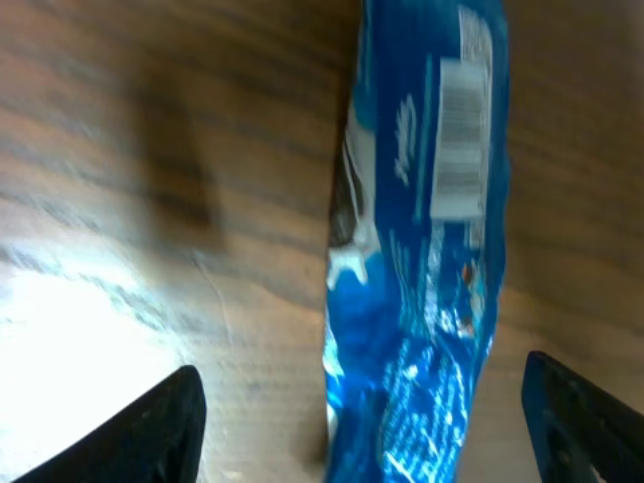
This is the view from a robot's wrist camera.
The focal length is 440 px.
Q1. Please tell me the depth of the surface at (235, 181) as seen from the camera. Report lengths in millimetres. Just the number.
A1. 126

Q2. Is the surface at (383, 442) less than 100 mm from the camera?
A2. nope

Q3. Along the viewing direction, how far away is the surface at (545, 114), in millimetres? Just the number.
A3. 149

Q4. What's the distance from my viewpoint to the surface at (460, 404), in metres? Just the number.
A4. 0.124

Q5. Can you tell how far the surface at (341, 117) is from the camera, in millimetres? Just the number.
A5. 129

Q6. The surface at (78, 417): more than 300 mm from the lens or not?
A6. nope

